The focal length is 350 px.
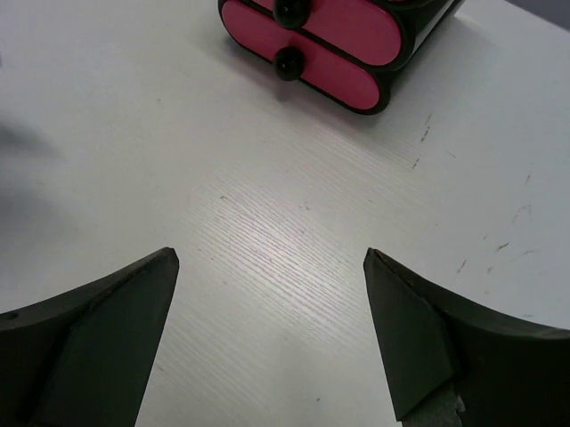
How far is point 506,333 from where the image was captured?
0.211 feet

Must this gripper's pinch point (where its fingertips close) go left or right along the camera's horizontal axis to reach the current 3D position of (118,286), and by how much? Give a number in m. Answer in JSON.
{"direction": "left", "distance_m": 0.042}

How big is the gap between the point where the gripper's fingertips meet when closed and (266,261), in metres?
0.151

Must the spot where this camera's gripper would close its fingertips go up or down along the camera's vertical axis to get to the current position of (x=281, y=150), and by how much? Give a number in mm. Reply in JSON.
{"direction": "up", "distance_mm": 82}

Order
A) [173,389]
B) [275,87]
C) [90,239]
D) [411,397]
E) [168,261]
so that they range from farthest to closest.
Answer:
[275,87] → [90,239] → [173,389] → [168,261] → [411,397]

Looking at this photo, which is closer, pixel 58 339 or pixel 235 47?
pixel 58 339

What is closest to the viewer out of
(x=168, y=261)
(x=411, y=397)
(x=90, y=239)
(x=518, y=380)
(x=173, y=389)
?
(x=518, y=380)

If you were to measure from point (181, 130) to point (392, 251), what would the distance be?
0.754 feet

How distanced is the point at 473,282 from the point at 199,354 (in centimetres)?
23.5

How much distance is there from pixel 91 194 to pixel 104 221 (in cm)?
3.1

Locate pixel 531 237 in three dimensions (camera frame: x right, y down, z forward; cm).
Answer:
(22.2, 1.7, 31.2)

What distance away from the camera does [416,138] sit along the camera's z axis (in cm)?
34.5

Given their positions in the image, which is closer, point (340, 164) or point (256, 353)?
point (256, 353)

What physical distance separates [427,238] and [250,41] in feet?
0.836

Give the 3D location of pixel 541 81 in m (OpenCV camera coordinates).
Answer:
(0.278, -0.149, 0.373)

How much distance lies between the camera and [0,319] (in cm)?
7.6

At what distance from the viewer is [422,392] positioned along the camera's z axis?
0.090m

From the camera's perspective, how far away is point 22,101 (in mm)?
348

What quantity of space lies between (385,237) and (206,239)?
157 mm

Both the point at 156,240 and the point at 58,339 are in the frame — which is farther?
the point at 156,240

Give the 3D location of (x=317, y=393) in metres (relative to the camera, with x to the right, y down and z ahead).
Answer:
(0.024, 0.133, 0.264)

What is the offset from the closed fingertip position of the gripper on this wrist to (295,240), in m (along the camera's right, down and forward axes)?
(0.015, 0.002, 0.156)

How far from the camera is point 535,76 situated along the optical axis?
1.232ft

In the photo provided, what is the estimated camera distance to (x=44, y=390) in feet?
0.227

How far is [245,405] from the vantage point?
260 mm

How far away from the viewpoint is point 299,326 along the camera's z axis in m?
0.280

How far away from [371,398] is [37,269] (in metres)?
0.292
